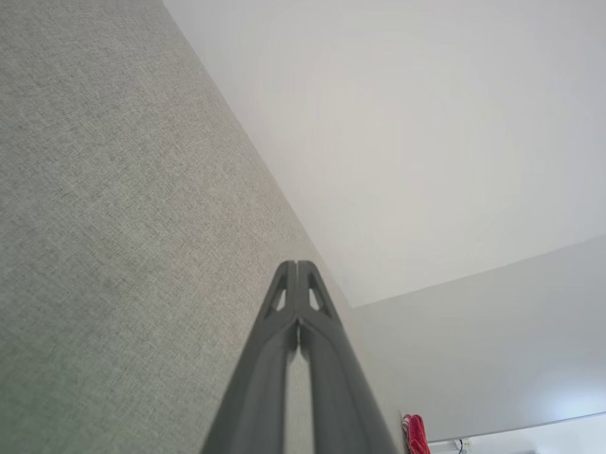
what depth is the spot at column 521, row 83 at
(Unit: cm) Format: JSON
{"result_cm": 48.8}
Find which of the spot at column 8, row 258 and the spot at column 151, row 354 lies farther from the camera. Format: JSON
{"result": "spot at column 151, row 354"}
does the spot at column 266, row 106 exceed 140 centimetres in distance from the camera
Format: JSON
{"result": false}
